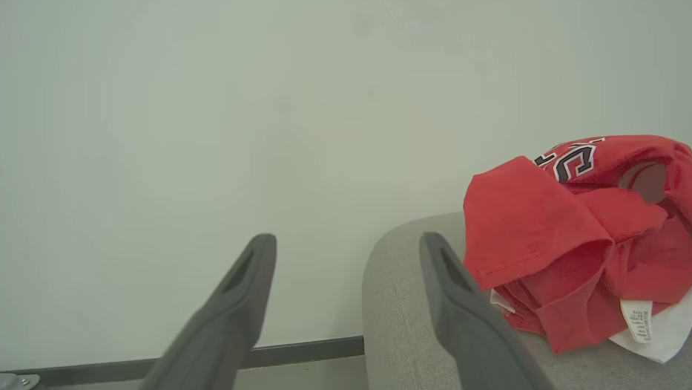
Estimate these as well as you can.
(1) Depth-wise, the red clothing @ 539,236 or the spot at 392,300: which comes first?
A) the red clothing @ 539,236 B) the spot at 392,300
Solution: A) the red clothing @ 539,236
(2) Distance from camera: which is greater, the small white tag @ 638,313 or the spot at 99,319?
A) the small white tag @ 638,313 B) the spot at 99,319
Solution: B) the spot at 99,319
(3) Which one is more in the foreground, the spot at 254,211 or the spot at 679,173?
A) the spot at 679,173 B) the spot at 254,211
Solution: A) the spot at 679,173
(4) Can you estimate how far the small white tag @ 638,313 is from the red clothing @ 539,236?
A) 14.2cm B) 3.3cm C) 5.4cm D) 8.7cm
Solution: D) 8.7cm
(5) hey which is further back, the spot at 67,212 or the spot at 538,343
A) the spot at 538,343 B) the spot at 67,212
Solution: B) the spot at 67,212
